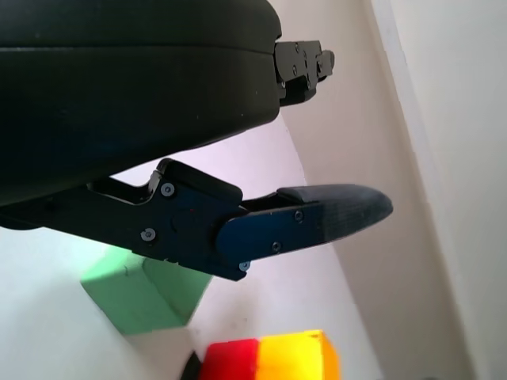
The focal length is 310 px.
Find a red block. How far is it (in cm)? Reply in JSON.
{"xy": [231, 360], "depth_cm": 22.5}
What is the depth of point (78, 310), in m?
0.16
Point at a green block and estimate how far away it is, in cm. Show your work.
Position in the image: (145, 294)
Edges: (82, 279), (193, 311)
Apparent size = √((193 - 82)² + (311 - 279)²) = 116 px
True size ≈ 6.3 cm
Distance = focal length · true size / apparent size = 310 · 6.3 / 116 = 16.8 cm
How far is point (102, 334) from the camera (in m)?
0.17
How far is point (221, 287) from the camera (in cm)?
29.0
